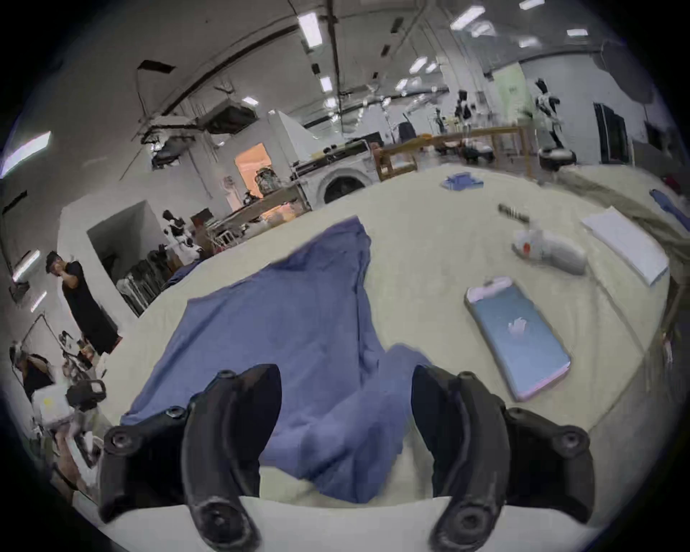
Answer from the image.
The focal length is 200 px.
Q: pixel column 217, row 148 further from lens than pixel column 403, row 231
Format: JSON
A: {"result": true}
Q: What depth does the camera see pixel column 321, row 350 at? Give it in m. Format: JSON
A: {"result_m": 0.259}
Q: Judge whether pixel column 373, row 275 lies more than 0.2 metres away from the camera. Format: JSON
A: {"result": true}
Q: Is pixel column 459, row 193 further back in the scene than pixel column 484, row 364? Format: JSON
A: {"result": true}
Q: Is pixel column 290, row 351 less than 0.7 metres from the camera? Format: JSON
A: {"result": true}
Q: What's the distance between pixel column 217, row 148 and pixel column 290, row 351? Give it in m. Format: JSON
A: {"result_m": 7.547}
